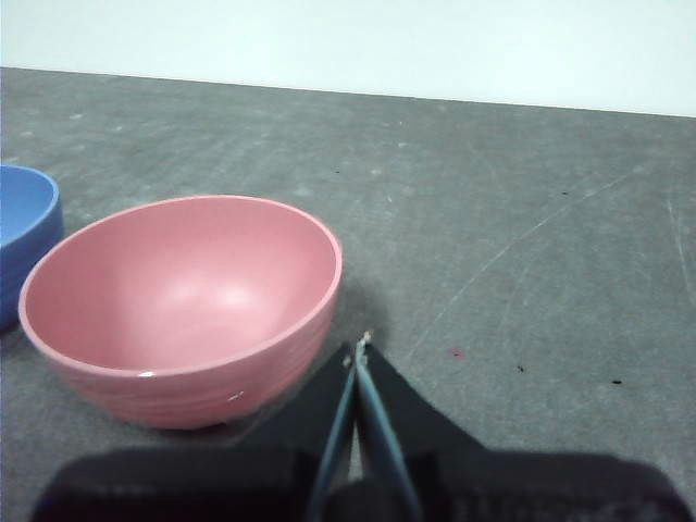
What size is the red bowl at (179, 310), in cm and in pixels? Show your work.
Actual span: about 13.6 cm
Opposite edges: (20, 312), (332, 312)
Span in pixels = 332 - 20 = 312 px
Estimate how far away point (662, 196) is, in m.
0.475
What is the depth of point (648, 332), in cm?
31.5
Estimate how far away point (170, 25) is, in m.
0.756
